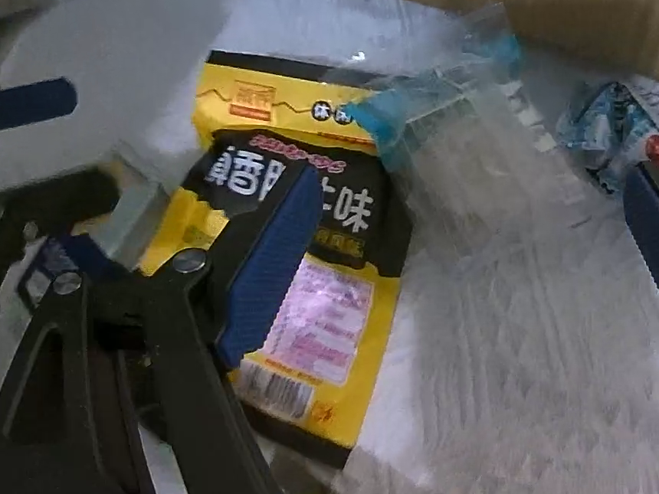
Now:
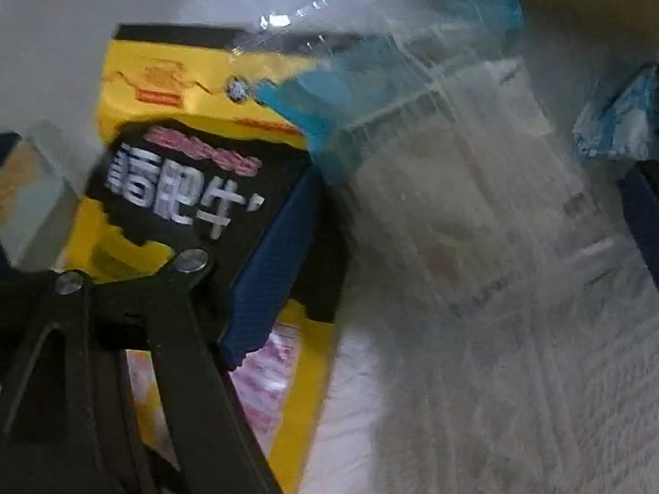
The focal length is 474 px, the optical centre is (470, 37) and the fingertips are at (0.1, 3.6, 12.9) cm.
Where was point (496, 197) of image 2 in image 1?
[508, 179]
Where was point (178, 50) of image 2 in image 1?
[265, 76]
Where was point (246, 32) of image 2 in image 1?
[321, 65]
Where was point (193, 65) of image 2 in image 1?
[279, 89]
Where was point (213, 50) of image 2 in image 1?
[295, 78]
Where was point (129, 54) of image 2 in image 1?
[222, 76]
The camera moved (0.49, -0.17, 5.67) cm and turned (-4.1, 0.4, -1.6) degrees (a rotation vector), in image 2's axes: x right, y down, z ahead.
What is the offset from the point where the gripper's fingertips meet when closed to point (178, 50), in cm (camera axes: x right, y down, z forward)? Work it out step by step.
Match in image 1: (265, 76)
Lens distortion: too large to triangulate
Depth: about 13.8 cm
Right of the camera: about -9.8 cm
Down from the camera: about 0.4 cm
From the fingertips = (right, down, depth) - fingertips = (-9.8, 0.4, 13.8) - (0.1, 3.6, 12.9) = (-9.9, -3.2, 0.9) cm
Between the fingers? no
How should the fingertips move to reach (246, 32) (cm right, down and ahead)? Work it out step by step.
Match in image 1: (321, 65)
Lens distortion: too large to triangulate
Depth: about 14.3 cm
Right of the camera: about -7.3 cm
Down from the camera: about -0.2 cm
From the fingertips = (right, down, depth) - fingertips = (-7.3, -0.2, 14.3) - (0.1, 3.6, 12.9) = (-7.4, -3.8, 1.4) cm
Between the fingers? no
